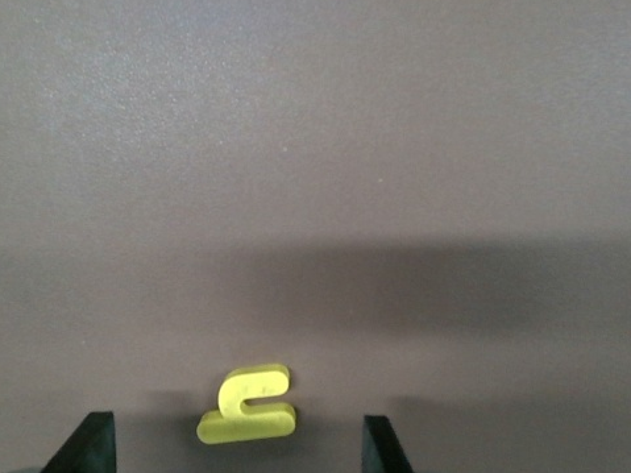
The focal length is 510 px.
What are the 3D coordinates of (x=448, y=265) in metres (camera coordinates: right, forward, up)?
(0.043, 0.171, -0.010)

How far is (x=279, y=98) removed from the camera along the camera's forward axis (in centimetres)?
16.5

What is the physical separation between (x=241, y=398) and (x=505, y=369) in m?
0.089

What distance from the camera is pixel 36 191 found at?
0.549 feet

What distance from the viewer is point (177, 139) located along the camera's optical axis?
0.166 meters

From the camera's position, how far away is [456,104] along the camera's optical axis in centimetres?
16.5

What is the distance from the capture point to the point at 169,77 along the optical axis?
16.4cm

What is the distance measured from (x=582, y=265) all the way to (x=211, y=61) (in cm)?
13.7

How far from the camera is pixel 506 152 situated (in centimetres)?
16.7

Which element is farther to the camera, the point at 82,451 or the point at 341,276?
the point at 341,276

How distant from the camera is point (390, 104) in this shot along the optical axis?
6.50 inches

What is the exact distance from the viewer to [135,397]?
175mm

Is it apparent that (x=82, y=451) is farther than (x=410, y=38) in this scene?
No

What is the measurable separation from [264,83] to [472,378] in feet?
0.393

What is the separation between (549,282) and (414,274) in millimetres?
44

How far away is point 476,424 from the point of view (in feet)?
0.579

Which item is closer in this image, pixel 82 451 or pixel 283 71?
pixel 82 451

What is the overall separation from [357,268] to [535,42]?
0.089 metres

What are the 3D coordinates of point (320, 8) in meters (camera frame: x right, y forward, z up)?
(0.001, 0.162, 0.072)

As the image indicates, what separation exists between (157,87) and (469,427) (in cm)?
15.5

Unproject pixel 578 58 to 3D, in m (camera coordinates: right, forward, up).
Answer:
(0.081, 0.164, 0.055)
